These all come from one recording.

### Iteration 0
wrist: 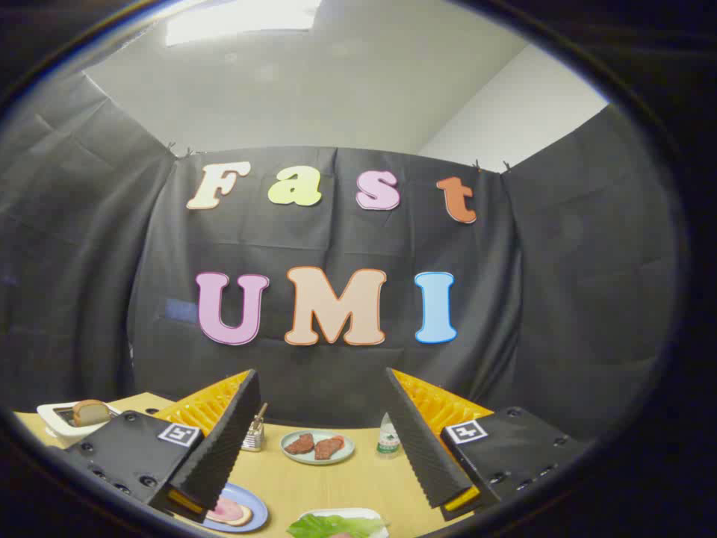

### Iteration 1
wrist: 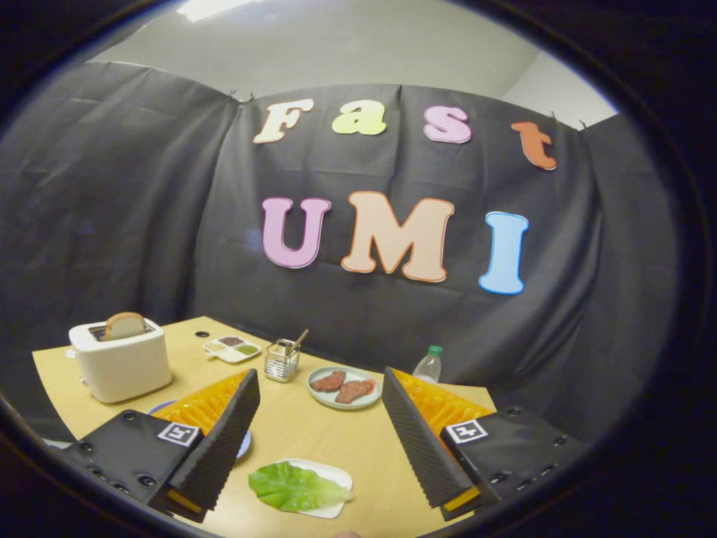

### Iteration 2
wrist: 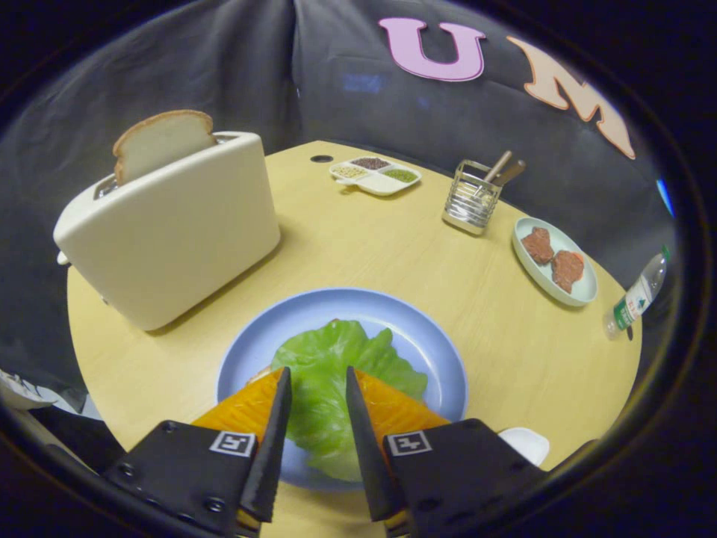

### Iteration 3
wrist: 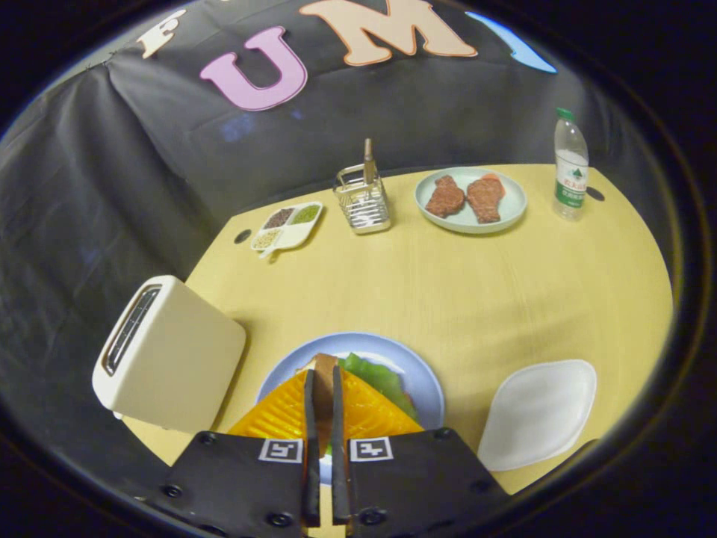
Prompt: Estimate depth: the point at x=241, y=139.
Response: It's about 56.3cm away.

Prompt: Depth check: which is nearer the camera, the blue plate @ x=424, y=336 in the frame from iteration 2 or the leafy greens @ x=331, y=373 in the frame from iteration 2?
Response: That would be the leafy greens.

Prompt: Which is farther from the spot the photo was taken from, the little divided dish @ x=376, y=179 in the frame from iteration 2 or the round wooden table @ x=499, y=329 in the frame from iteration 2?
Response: The little divided dish is deeper.

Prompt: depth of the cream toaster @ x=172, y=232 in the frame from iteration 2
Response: Somewhere near 16.2cm.

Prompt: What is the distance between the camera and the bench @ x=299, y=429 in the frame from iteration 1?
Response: Around 41.3cm.

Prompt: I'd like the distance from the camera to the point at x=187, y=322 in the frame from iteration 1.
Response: Depth: 79.5cm.

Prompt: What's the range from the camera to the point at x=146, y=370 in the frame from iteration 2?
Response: Somewhere near 16.9cm.

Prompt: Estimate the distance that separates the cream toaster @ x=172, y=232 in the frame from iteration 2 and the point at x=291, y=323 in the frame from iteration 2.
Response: Straight line: 14.7cm.

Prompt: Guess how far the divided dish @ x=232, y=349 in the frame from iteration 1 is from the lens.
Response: The camera is 67.2cm from the divided dish @ x=232, y=349 in the frame from iteration 1.

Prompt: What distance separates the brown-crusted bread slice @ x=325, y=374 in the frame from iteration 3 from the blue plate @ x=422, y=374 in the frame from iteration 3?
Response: Around 14.3cm, point to point.

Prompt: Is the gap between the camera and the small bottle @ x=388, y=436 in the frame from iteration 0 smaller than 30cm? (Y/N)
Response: N

